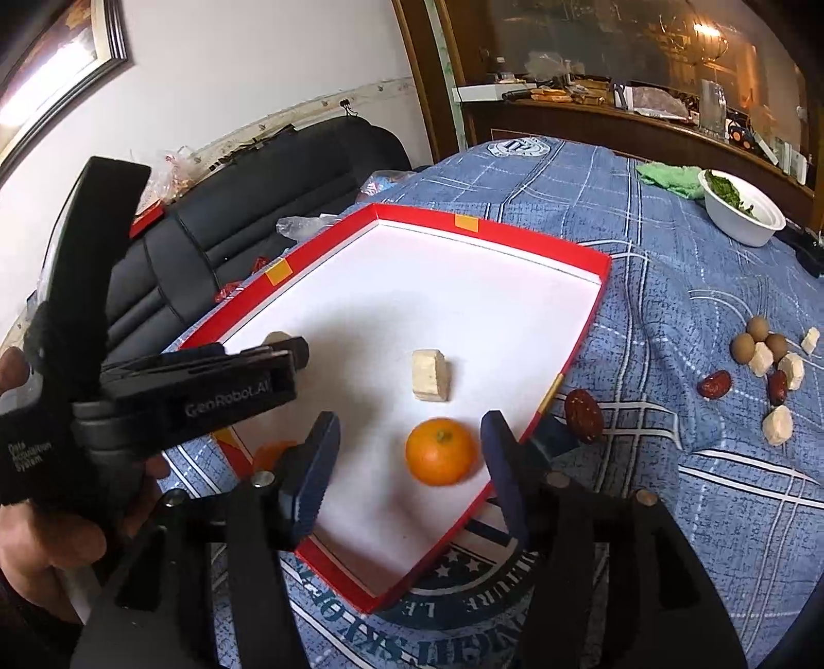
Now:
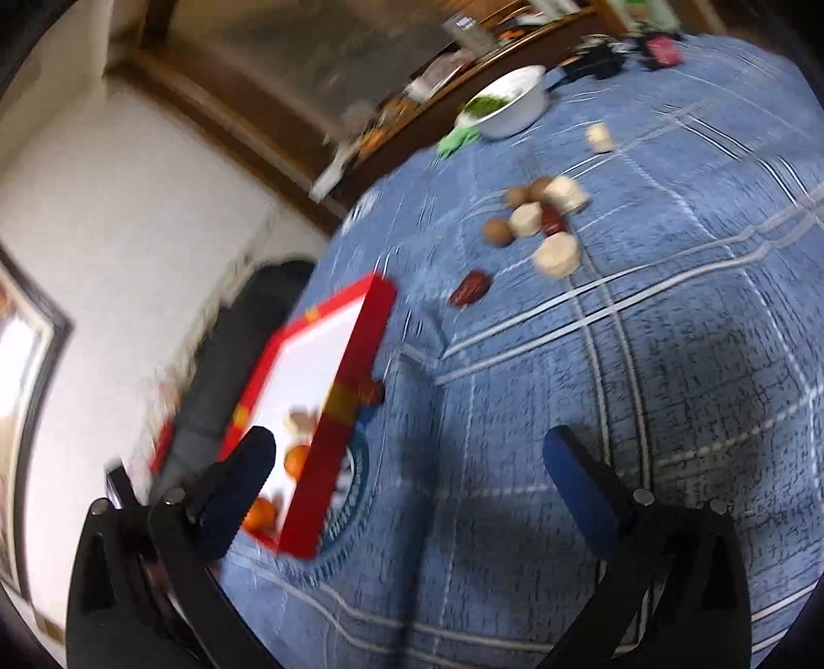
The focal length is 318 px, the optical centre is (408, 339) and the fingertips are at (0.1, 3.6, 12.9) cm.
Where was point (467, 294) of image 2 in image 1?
[720, 393]
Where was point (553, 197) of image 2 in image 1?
[791, 371]
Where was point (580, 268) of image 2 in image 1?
[780, 446]
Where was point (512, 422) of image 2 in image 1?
[721, 551]
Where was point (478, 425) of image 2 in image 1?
[699, 541]
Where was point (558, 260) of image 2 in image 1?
[783, 434]
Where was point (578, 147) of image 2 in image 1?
[795, 328]
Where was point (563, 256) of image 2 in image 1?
[787, 433]
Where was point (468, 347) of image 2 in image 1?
[722, 460]
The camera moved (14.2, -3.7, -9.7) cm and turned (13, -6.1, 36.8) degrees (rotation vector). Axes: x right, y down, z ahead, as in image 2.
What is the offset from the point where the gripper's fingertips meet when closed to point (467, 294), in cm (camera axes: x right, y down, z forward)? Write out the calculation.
Same point in image 1: (720, 393)
Lens distortion: too large to triangulate
Estimated depth ≈ 19.4 cm
Right of the camera = (x − centre x) × depth ÷ focal length = (467 − 408) × 19.4 ÷ 318 = 3.6 cm
Down from the camera = (y − centre y) × depth ÷ focal length = (294 − 339) × 19.4 ÷ 318 = -2.7 cm
From the fingertips = (right, down, depth) − fingertips = (3.6, -2.7, 19.4) − (0.1, 3.6, 12.9) = (3.5, -6.3, 6.5) cm
Between the fingers? no
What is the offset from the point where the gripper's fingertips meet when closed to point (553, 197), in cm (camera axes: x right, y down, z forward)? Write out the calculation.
Same point in image 1: (791, 371)
Lens distortion: too large to triangulate
Estimated depth ≈ 17.2 cm
Right of the camera ≈ 9.3 cm
Down from the camera ≈ -9.0 cm
From the fingertips = (right, down, depth) − fingertips = (9.3, -9.0, 17.2) − (0.1, 3.6, 12.9) = (9.2, -12.6, 4.3) cm
Between the fingers? no
